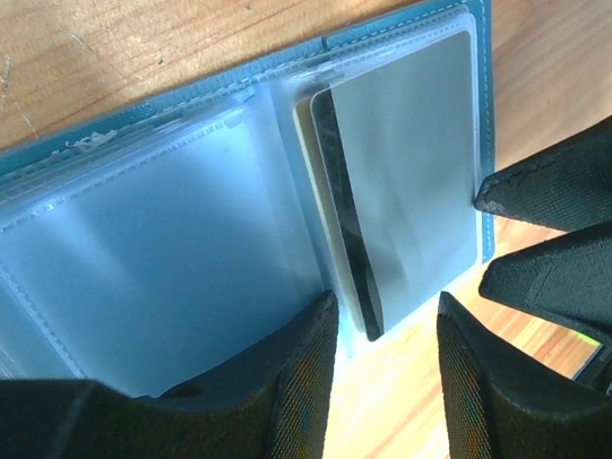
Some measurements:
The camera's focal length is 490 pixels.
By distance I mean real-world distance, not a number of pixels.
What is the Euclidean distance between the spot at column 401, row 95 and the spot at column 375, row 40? 1.6 cm
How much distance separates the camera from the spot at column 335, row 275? Its depth is about 14.5 cm.
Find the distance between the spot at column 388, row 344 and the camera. About 18.2 cm from the camera.
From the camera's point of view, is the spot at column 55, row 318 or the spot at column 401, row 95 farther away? the spot at column 401, row 95
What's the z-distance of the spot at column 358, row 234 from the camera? It's roughly 14.3 cm from the lens.
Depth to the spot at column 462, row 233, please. That's 17.0 cm.
